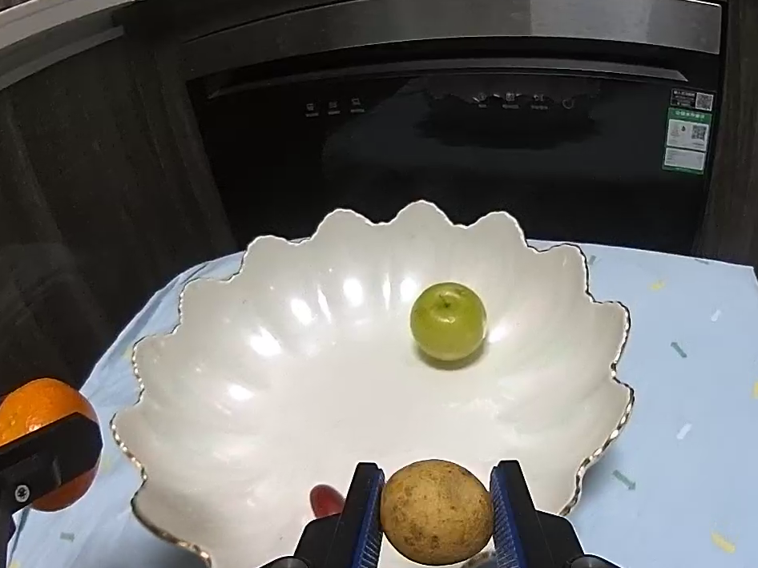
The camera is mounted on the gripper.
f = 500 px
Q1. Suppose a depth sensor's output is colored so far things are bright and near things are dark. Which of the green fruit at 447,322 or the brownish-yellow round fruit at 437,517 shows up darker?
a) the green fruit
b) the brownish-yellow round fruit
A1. b

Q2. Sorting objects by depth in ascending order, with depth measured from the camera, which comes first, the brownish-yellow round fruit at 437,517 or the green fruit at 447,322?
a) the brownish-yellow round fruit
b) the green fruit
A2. a

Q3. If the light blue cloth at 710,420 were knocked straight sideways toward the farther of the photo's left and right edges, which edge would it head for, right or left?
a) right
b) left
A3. b

